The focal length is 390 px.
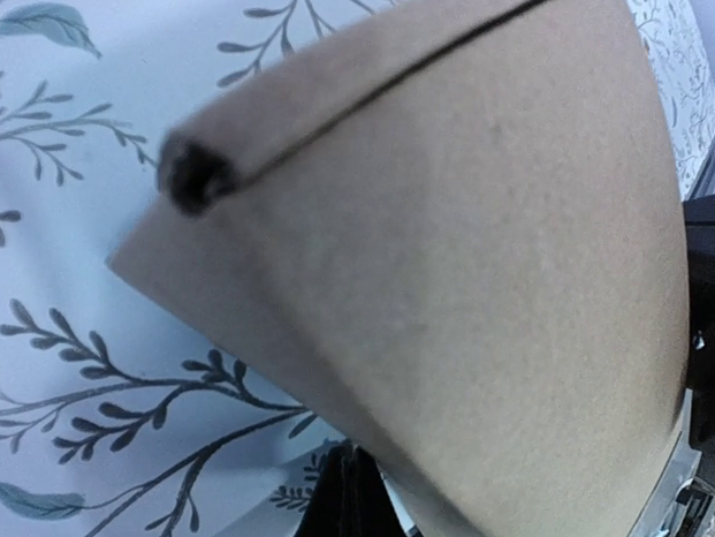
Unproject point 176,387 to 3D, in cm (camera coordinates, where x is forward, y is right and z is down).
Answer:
(7.4, -3.8, 2.5)

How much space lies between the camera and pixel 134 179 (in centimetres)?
6.7

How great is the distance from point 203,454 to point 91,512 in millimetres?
33

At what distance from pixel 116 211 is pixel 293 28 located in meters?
0.056

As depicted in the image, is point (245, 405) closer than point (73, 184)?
No

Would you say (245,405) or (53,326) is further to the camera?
(245,405)

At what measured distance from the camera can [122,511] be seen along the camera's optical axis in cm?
6.9

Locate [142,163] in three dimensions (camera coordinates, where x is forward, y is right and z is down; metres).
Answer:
(0.067, -0.042, -0.021)

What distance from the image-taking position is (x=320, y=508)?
6.6 centimetres

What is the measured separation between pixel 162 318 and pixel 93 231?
0.022 m

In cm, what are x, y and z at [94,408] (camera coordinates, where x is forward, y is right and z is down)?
(6.6, -5.5, 3.0)

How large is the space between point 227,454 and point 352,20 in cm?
10.9

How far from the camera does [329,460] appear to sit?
83 mm

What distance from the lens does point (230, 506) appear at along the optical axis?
0.082 m

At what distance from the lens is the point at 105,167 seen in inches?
2.51

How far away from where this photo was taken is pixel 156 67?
66 mm

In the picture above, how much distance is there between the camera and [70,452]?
63mm

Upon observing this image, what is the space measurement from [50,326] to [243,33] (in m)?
0.074

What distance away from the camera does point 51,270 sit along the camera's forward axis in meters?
0.060

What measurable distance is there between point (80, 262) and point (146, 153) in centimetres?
2.5
